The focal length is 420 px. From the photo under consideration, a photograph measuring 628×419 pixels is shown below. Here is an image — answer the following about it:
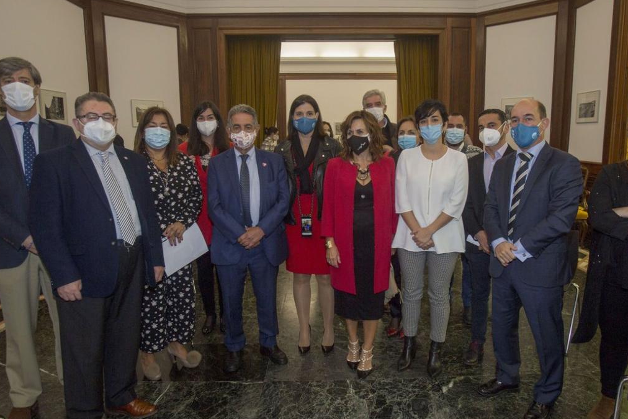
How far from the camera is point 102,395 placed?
216cm

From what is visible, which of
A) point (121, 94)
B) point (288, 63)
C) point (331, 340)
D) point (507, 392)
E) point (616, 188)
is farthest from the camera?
point (288, 63)

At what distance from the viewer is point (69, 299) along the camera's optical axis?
200 centimetres

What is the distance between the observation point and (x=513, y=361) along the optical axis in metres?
2.38

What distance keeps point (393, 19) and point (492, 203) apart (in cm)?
613

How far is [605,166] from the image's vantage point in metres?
2.09

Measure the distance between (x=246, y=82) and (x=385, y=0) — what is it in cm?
302

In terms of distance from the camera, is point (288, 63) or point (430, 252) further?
point (288, 63)

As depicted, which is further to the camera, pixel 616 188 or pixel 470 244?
pixel 470 244

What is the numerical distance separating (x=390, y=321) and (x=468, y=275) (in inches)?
29.6

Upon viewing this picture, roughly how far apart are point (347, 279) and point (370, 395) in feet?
2.26

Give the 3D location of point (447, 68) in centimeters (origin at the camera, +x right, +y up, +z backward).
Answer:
(243, 257, -753)

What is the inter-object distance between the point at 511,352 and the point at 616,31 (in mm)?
5222

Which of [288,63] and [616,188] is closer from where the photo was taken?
[616,188]

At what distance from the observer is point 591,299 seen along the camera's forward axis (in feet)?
6.87

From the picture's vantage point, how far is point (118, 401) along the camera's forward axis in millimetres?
2323

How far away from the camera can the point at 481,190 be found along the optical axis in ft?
9.05

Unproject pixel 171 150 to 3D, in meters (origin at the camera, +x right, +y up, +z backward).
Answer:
(-0.88, 0.37, -2.68)

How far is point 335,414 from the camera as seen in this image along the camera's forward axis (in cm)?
233

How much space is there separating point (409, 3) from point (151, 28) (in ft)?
14.5

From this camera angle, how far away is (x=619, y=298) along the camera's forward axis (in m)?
2.04

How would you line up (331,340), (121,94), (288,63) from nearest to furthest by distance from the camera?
(331,340)
(121,94)
(288,63)

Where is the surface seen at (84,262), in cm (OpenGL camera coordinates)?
(-105, -25, -202)
